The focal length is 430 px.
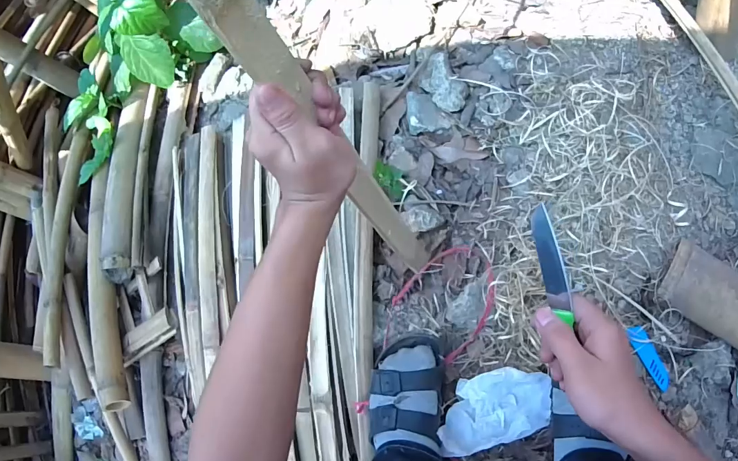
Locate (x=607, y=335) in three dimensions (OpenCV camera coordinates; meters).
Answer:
(0.174, 0.074, 0.270)

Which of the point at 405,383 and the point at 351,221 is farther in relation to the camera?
the point at 351,221

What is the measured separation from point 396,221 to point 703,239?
42.6 cm

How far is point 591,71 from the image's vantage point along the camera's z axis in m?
0.596

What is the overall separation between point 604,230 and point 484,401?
0.967ft

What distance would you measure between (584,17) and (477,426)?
0.740 m

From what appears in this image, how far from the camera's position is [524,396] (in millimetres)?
504

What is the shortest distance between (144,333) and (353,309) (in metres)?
0.445

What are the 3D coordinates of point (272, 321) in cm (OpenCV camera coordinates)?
(-7.0, 6.1, 29.1)

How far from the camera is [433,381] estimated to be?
1.725 feet

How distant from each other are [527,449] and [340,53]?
81.4cm

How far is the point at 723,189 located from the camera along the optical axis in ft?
1.485

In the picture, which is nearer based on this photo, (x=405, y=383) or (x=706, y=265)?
(x=706, y=265)

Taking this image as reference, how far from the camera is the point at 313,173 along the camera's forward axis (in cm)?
30.1

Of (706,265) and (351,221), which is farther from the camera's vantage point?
(351,221)

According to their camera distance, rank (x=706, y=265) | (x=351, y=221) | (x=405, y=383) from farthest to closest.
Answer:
(x=351, y=221)
(x=405, y=383)
(x=706, y=265)

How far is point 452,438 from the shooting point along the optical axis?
49.1 cm

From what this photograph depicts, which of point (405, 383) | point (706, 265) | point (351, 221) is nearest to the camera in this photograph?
point (706, 265)

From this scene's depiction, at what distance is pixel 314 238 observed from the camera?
1.047 ft

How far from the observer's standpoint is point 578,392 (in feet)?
0.850

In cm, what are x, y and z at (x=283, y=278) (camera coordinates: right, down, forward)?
(-6.1, 3.3, 29.9)

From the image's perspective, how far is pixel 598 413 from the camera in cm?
24.8

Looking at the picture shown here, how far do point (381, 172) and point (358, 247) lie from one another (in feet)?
0.410
